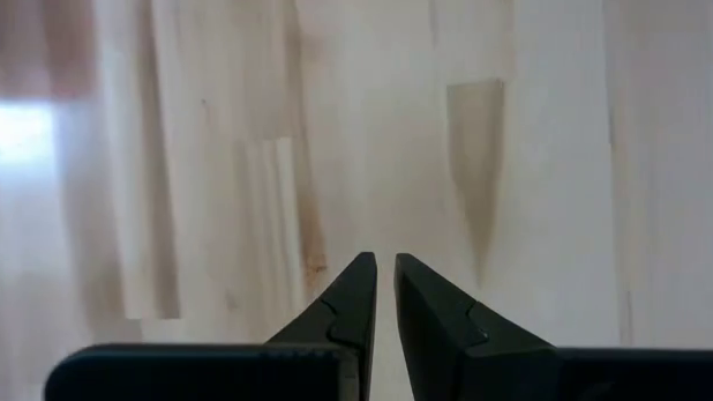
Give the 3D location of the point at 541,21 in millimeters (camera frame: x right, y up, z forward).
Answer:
(100, 96, 201)

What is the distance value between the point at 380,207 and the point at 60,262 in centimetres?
22.9

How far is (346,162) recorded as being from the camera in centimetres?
22.2

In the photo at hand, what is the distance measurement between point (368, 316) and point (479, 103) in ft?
0.564

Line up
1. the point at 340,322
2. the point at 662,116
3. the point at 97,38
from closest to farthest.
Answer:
the point at 340,322, the point at 662,116, the point at 97,38

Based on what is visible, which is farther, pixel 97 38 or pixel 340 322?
pixel 97 38

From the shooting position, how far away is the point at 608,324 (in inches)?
7.96

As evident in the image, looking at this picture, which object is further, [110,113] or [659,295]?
[110,113]

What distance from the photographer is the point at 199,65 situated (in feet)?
0.772

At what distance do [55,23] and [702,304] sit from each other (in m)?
0.427

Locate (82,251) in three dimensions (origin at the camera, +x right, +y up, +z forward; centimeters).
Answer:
(-19.0, -3.5, 25.6)

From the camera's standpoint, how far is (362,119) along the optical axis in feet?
0.720

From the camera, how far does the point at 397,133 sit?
217mm

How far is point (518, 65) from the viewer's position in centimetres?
20.4

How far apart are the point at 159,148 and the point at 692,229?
31.3 centimetres

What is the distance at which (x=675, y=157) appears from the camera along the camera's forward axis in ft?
0.634

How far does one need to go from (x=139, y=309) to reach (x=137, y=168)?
0.095 m

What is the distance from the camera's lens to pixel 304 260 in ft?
0.753

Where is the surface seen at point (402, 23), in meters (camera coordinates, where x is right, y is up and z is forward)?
(0.026, 0.100, 0.213)

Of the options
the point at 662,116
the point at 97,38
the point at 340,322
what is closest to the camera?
the point at 340,322

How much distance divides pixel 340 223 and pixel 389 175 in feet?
0.134

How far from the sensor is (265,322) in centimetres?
23.6

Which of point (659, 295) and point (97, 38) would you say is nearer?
point (659, 295)
